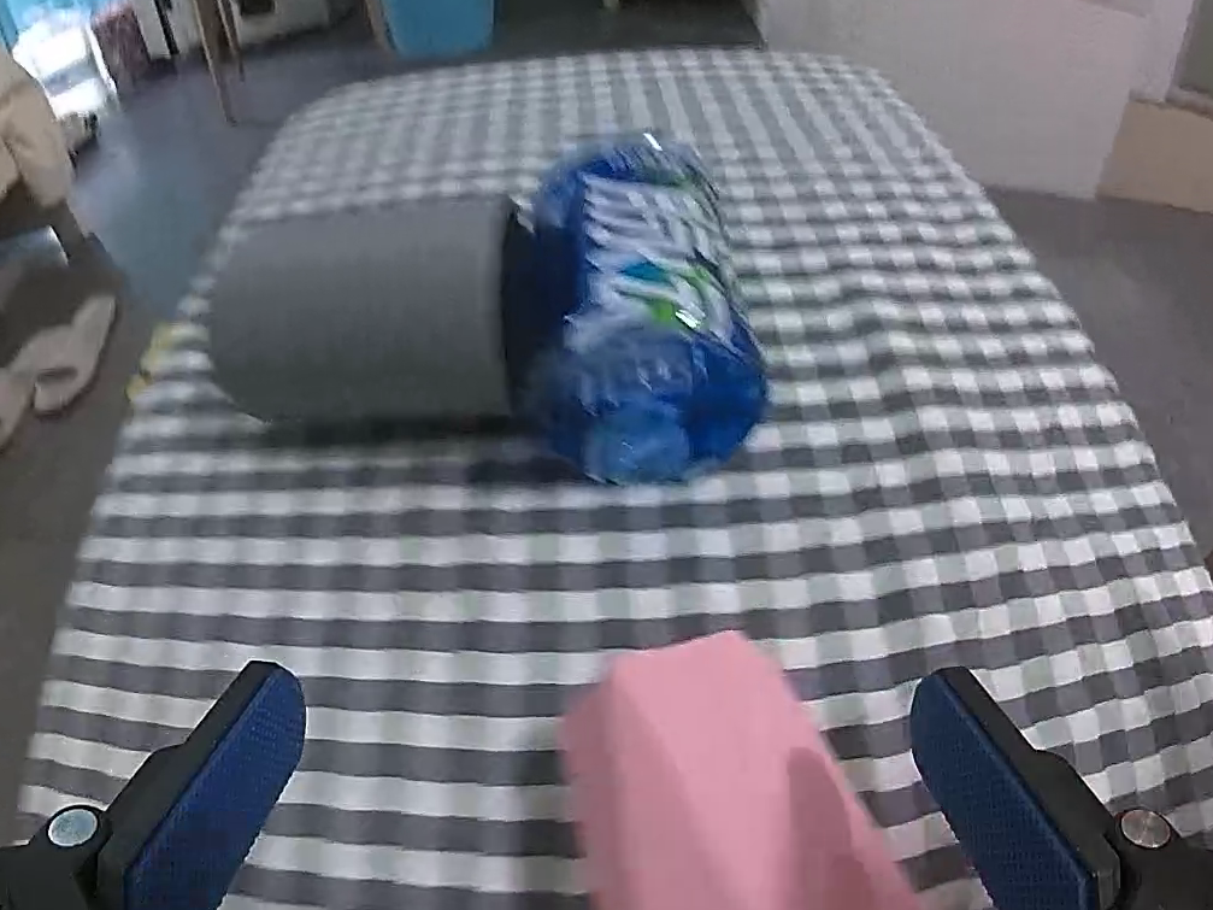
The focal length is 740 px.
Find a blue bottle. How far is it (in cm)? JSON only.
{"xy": [648, 377], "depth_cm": 19.5}
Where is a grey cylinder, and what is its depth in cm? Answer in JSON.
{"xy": [341, 317], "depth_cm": 20.6}
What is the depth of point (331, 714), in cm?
18.8
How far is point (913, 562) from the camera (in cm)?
20.6
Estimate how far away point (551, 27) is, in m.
1.856
